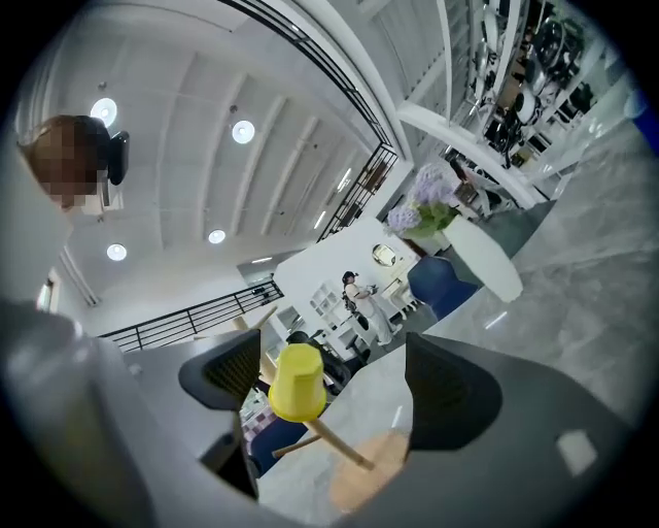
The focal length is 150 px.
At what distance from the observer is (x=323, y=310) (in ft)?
13.65

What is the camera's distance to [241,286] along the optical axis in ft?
16.02

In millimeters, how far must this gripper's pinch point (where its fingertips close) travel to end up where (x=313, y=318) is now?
4770

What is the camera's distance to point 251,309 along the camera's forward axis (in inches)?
176.22

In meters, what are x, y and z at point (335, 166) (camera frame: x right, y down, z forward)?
(0.236, -4.312, 6.791)

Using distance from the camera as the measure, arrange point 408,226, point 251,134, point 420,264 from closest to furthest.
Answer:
1. point 408,226
2. point 420,264
3. point 251,134

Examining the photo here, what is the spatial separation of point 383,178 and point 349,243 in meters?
2.63

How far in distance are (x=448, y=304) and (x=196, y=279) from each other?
19.906ft

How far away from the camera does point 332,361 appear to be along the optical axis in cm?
138.2

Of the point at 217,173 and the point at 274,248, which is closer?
the point at 217,173

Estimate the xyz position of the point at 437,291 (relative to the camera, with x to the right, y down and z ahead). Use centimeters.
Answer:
(96.4, 30.6, 123.0)

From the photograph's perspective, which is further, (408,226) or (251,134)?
(251,134)

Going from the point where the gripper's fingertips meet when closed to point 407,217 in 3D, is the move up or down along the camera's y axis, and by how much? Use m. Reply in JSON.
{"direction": "up", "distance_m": 0.126}

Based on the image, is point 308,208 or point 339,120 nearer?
point 339,120

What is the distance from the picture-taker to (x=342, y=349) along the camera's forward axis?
12.086 feet

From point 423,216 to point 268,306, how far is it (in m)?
5.25

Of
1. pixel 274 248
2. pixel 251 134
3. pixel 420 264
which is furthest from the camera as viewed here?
pixel 274 248

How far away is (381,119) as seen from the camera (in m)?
2.13

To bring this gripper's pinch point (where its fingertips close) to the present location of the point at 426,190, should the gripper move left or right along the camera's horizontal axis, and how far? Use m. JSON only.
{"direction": "right", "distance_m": 0.183}

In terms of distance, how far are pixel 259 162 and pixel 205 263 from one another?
4.02 metres

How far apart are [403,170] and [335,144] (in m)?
3.59

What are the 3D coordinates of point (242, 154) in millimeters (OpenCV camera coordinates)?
(-2788, -3282, 4041)

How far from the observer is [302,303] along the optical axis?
185.28 inches

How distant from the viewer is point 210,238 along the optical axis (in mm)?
4002

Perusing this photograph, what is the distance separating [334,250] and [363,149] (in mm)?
5300

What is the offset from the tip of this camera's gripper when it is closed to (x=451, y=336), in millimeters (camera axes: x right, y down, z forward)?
(313, 147, 203)

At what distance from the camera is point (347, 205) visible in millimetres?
5495
